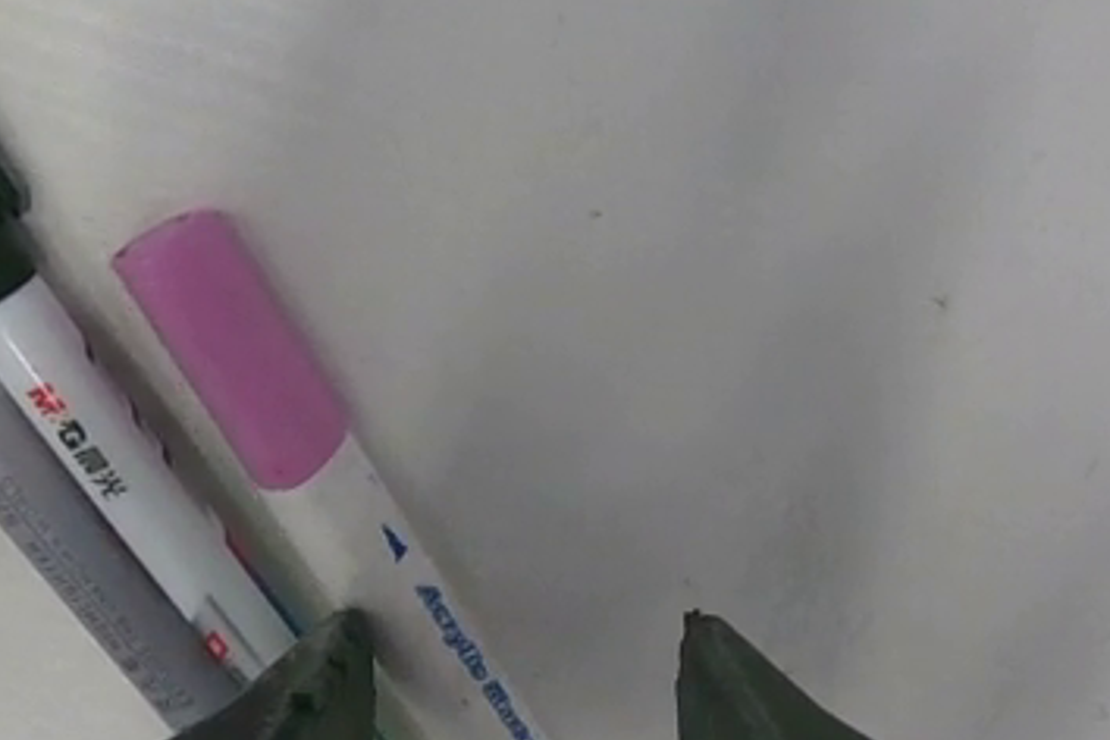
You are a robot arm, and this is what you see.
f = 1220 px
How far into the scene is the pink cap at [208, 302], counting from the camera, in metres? Around 0.13 metres.
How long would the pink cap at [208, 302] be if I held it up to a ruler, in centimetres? Around 3 centimetres.
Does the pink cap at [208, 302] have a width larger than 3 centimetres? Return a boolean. False
